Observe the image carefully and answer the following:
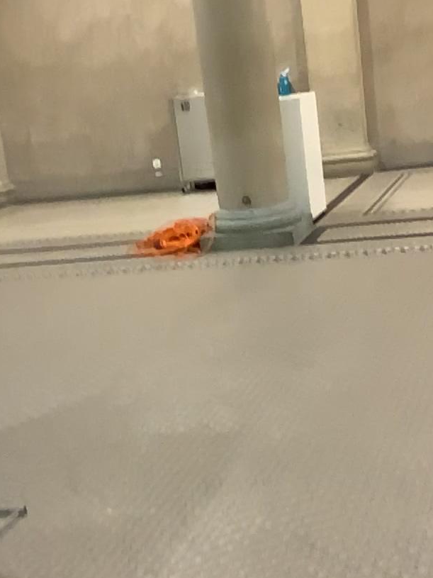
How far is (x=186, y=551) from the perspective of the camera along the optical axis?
3403 millimetres

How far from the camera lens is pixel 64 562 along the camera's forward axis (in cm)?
342

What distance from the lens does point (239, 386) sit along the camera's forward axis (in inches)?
192

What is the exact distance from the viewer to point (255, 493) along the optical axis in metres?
3.79

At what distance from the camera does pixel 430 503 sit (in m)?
3.53

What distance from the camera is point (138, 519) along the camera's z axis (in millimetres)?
3686

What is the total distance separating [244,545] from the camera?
11.1 ft
